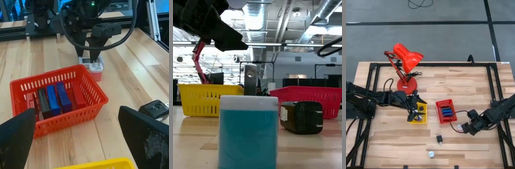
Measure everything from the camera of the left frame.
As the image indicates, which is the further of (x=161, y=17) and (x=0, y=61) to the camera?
(x=161, y=17)

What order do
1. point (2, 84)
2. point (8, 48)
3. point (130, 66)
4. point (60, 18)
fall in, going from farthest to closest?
point (8, 48), point (130, 66), point (2, 84), point (60, 18)

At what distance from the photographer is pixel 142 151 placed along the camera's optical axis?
0.084 m

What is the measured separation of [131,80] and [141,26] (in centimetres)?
31.4

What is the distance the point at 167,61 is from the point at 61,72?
0.304m

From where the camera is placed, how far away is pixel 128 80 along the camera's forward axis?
0.381 meters

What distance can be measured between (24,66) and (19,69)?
15 mm

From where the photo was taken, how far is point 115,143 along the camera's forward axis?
0.858 feet

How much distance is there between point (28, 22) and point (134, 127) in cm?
59.5

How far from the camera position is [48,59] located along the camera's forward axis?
1.436 ft

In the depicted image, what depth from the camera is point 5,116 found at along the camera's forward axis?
28.5cm

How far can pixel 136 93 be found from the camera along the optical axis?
1.147 feet

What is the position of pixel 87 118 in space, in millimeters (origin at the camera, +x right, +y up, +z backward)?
(5, -62, -277)

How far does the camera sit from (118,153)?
248mm

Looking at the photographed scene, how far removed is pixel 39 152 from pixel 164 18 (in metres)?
0.644

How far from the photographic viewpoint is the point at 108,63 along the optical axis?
0.429 metres

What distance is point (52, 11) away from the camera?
1.665ft

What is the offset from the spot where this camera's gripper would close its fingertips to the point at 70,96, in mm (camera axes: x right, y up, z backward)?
(-28, -5, -217)

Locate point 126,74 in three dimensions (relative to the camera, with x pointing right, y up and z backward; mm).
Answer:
(105, 25, -398)

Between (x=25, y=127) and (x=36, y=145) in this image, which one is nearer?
(x=25, y=127)

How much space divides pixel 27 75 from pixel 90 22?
202mm

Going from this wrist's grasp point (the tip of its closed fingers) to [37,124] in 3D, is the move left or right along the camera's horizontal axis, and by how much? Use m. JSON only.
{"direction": "left", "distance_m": 0.066}

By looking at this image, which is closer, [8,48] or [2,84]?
[2,84]

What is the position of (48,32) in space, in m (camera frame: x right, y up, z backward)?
(-0.125, 0.182, -0.524)

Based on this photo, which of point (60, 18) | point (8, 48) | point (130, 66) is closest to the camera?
point (60, 18)

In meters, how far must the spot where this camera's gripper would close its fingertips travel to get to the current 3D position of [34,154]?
0.176

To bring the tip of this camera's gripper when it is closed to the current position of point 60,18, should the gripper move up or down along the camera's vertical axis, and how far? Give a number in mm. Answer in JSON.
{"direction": "up", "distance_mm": 161}
